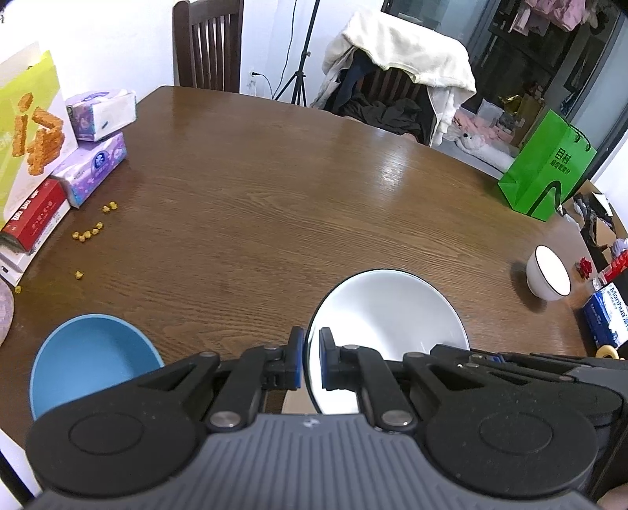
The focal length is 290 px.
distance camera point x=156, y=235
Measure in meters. 0.352 m
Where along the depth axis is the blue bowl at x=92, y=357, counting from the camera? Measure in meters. 0.223 m
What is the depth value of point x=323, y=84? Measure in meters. 1.189 m
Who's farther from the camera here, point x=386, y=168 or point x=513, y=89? point x=513, y=89
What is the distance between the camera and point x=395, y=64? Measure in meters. 1.043 m
